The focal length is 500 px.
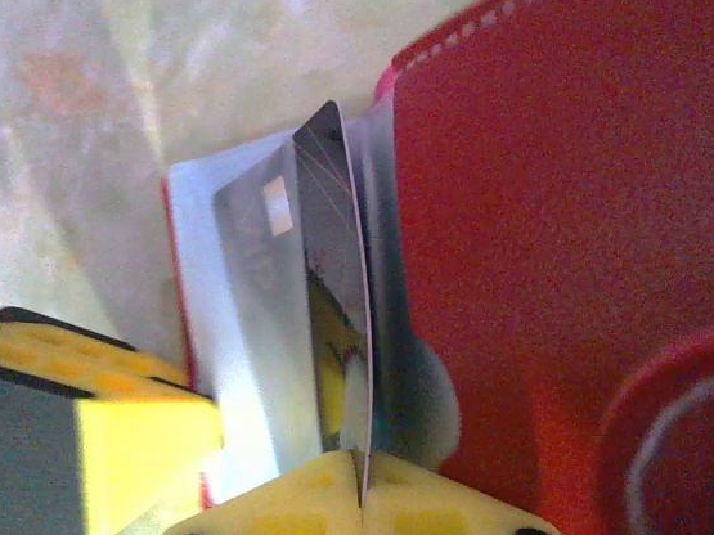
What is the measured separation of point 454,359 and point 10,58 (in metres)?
0.25

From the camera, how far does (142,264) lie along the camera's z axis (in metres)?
0.17

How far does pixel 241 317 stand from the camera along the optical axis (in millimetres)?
120

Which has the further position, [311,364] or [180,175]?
[180,175]

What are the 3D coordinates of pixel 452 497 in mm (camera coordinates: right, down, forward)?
(14, 33, 72)

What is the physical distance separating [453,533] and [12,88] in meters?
0.26

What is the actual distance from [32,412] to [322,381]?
2.48 inches

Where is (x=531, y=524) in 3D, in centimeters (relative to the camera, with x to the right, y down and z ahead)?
(2.3, 3.3, 6.4)

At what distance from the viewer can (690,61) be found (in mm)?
70

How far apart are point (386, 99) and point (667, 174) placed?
5.3 cm

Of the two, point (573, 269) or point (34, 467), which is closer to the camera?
point (573, 269)

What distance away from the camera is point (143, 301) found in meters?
0.17

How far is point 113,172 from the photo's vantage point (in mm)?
179

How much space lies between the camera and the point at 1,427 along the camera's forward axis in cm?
10.3

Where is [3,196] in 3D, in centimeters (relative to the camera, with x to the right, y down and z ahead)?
(-17.2, -3.5, 23.9)

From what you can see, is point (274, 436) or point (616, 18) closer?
point (616, 18)

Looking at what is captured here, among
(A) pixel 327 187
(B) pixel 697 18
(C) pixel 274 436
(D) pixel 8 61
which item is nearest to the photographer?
(B) pixel 697 18

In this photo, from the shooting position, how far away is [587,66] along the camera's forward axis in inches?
2.98

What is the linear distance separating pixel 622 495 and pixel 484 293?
3.7cm

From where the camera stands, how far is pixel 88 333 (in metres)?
0.15

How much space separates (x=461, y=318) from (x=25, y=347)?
0.11 meters

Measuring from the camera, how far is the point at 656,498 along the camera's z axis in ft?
0.24

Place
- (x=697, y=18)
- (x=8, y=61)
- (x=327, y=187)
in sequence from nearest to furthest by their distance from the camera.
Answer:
1. (x=697, y=18)
2. (x=327, y=187)
3. (x=8, y=61)
